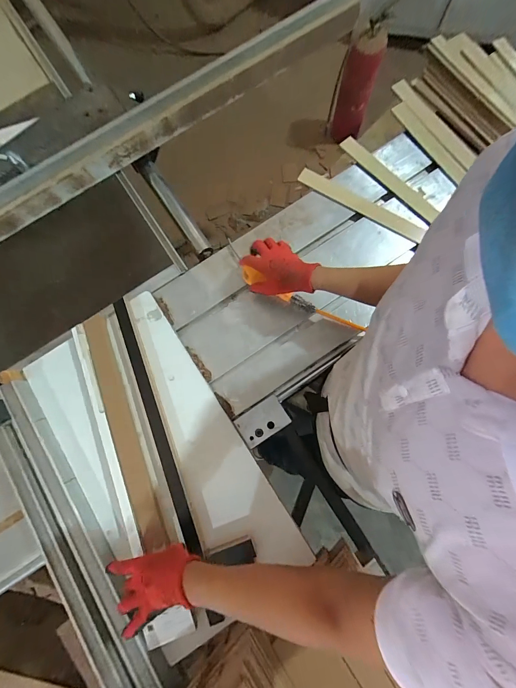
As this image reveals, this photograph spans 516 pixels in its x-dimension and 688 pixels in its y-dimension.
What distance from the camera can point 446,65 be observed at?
680 mm

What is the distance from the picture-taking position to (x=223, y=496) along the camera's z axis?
61.6 centimetres

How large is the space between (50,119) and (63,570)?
39.44 inches

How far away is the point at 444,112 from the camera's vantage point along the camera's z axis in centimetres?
73.3

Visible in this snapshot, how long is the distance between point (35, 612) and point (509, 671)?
162.4cm

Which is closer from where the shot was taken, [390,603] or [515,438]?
[515,438]

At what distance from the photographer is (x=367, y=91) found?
3.930 feet

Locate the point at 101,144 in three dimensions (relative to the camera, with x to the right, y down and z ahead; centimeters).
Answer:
(-36.6, -46.5, 70.0)

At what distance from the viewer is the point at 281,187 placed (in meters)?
1.49

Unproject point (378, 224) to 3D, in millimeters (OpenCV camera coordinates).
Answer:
(281, -277, 696)

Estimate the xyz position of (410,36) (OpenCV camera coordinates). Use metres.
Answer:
(0.614, -1.239, 1.207)

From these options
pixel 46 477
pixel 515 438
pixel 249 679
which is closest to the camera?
pixel 515 438

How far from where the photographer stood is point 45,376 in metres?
0.67

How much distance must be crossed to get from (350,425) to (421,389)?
0.20m

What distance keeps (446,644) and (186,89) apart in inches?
37.51

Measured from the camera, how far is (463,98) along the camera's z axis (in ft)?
2.37

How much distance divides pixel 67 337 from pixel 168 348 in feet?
0.80

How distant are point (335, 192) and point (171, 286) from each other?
0.45 m

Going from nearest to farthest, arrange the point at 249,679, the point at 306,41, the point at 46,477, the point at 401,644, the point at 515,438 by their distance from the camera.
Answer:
the point at 515,438, the point at 401,644, the point at 249,679, the point at 46,477, the point at 306,41

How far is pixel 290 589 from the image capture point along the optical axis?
0.38 m

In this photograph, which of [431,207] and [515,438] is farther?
[431,207]

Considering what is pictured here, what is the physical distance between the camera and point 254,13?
135.1cm

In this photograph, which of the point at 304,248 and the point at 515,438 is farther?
the point at 304,248
